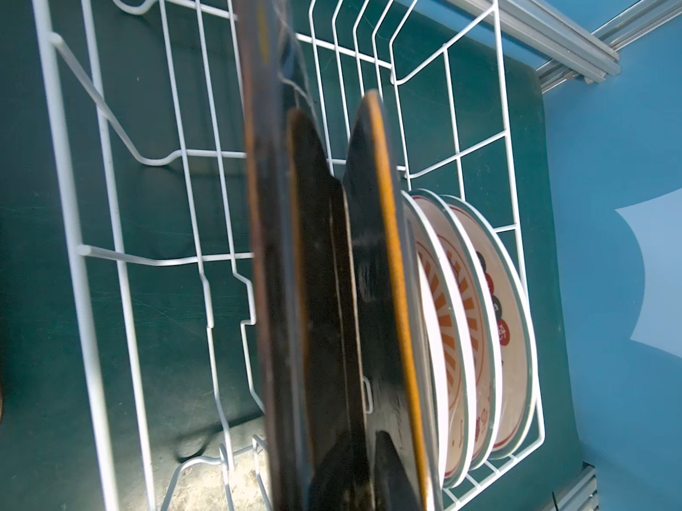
Measure point <64, 323> to point <252, 403>, straight line. (Unit: inches)
=> 5.7
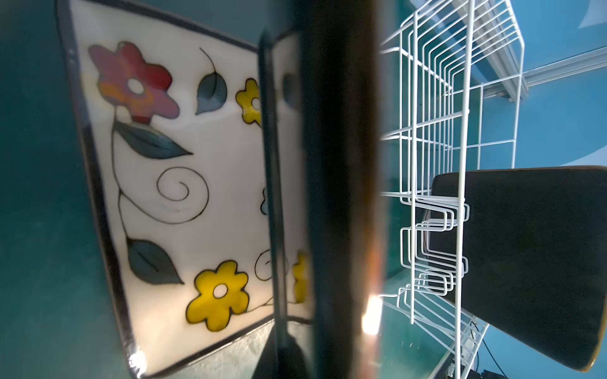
Measure point <519, 119> to point <175, 75>, straight line. (Unit: inches)
=> 37.1
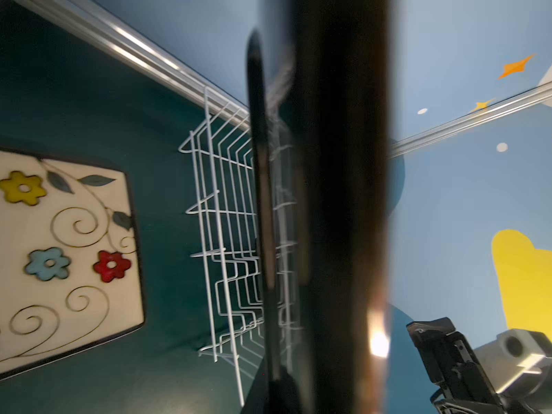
Measure point <173, 351> to point <114, 381>, straight line. (Unit: inches)
=> 3.1
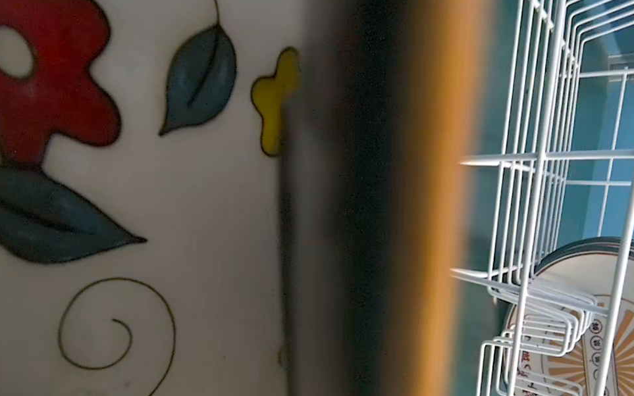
Measure point <47, 48> to point <619, 50>, straight line. (Unit: inches)
=> 33.0
